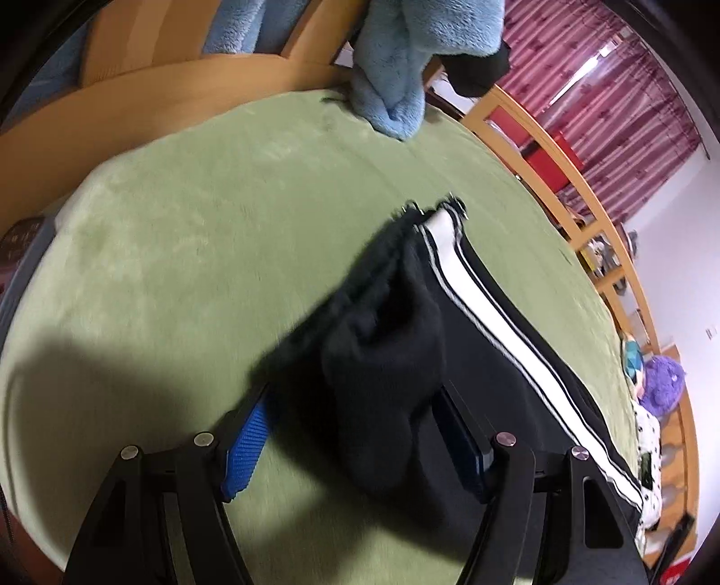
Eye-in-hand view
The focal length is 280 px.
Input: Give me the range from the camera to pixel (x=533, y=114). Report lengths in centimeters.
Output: 139.8 cm.
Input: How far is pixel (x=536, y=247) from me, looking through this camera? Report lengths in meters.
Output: 0.532 m.
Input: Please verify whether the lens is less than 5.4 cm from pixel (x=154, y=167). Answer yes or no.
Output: No.
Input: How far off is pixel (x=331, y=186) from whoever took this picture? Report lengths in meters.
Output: 0.205 m.
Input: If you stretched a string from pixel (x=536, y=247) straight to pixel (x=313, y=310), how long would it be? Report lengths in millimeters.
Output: 610 mm.
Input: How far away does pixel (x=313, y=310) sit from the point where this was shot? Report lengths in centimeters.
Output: 13.8 cm.
